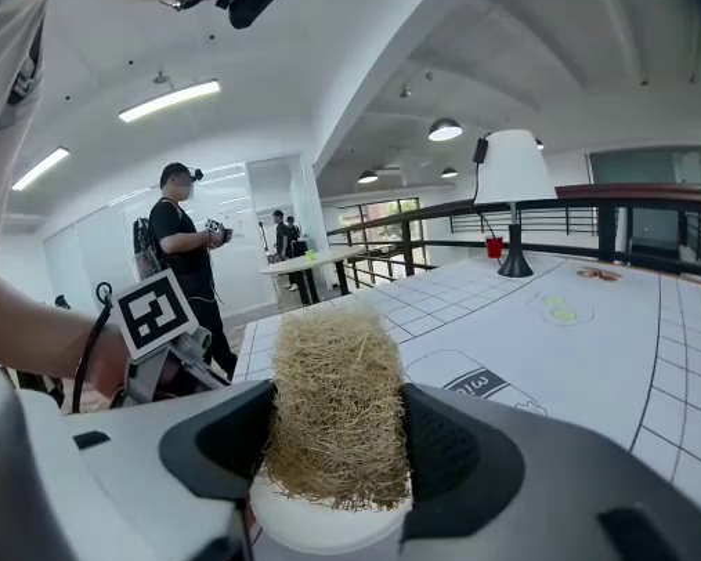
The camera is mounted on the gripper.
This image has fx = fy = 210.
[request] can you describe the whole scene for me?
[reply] a gripper is holding a block of dry, straw-like fibers in front of a white table with black lines and drawings on it. a lamp with a white shade stands on the table next to a small red container. behind it is a bright white room with ceiling lights, a dark railing and a few people, one of them in a black cap and dark clothes.
[request] distance from the point at (441, 112) to the point seen at (335, 379) in millimeters? Use a full sentence.
[reply] Going straight from the point at (441, 112) to the point seen at (335, 379) covers 5454mm.
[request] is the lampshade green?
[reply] no, it's white
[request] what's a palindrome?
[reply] it's a word or phrase that reads the same forwards and backwards, like "level".
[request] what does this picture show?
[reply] it's a wide-angle view of a gripper holding a bristly tan block near a white table in a bright indoor space.
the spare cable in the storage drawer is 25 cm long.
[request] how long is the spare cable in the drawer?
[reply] 25 cm
